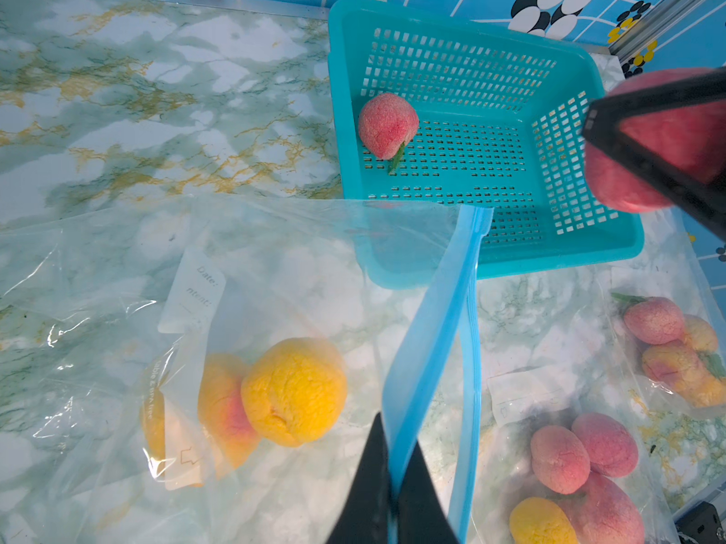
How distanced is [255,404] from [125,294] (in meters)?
0.172

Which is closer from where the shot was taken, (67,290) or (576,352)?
(67,290)

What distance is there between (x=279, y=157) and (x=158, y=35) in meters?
0.176

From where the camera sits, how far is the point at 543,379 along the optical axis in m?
0.391

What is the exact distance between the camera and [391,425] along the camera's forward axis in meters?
0.084

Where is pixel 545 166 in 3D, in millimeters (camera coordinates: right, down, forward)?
(276, -150, 434)

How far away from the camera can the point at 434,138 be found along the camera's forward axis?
0.406 m

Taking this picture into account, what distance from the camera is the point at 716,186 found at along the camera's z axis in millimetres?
109

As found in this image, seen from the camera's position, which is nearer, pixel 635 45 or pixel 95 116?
pixel 95 116

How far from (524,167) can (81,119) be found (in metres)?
0.534

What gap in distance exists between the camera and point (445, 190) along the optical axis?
398 mm

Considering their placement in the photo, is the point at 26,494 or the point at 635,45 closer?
the point at 26,494

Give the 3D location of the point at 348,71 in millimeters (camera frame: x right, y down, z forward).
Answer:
(-15, -211, 333)

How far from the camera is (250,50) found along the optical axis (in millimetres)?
362

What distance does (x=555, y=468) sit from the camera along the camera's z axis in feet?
1.066

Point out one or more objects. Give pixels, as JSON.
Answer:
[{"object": "blue zipper strip", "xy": [435, 320]}, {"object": "zip-top bag", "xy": [267, 264]}]

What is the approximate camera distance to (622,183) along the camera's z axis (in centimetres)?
13.2

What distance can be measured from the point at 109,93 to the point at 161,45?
7.5 cm
